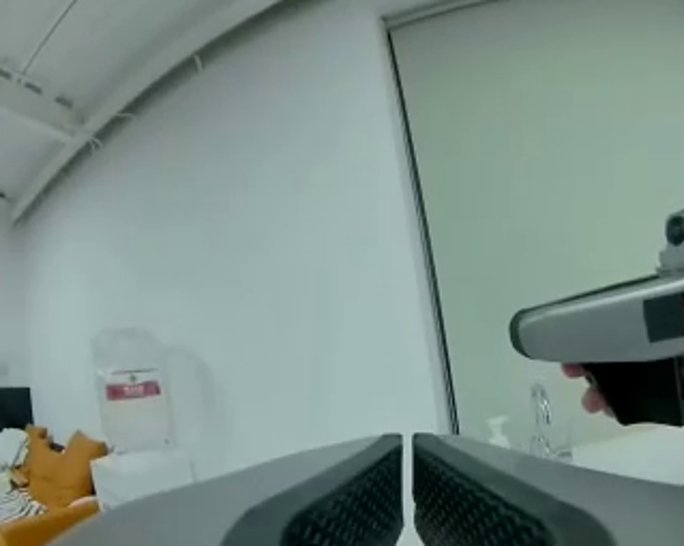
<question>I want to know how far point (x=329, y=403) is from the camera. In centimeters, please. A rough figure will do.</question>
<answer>98 cm</answer>
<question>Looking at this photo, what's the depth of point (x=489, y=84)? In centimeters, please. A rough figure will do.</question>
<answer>108 cm</answer>
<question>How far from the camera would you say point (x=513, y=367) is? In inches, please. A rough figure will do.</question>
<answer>35 in</answer>
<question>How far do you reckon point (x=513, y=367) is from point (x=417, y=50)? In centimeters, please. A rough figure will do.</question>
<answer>136 cm</answer>
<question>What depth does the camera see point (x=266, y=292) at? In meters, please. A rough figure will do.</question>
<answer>1.16 m</answer>
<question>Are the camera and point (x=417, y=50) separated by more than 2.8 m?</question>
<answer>No</answer>
